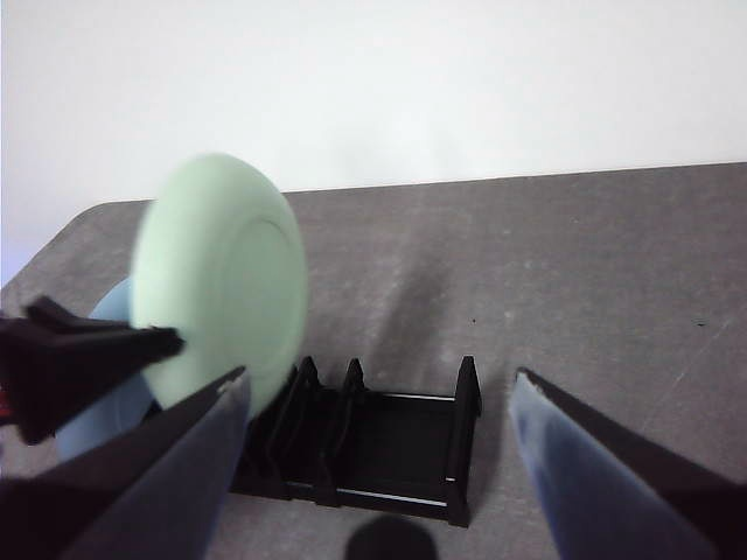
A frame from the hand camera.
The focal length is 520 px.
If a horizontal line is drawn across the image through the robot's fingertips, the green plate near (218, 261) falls above it.
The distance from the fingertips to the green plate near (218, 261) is 23.9cm.
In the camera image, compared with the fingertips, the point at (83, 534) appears lower.
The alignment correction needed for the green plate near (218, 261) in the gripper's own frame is 10.6cm left and 4.2cm down.
